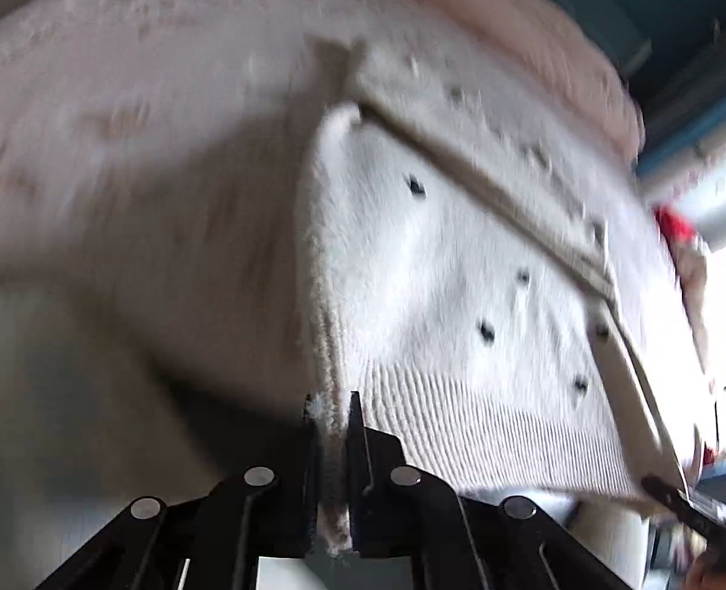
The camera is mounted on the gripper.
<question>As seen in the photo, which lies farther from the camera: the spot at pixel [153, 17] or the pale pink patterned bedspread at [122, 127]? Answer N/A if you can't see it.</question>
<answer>spot at pixel [153, 17]</answer>
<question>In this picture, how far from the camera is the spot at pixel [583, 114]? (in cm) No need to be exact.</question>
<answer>112</answer>
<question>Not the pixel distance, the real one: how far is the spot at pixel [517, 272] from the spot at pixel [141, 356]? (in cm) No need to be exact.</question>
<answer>28</answer>
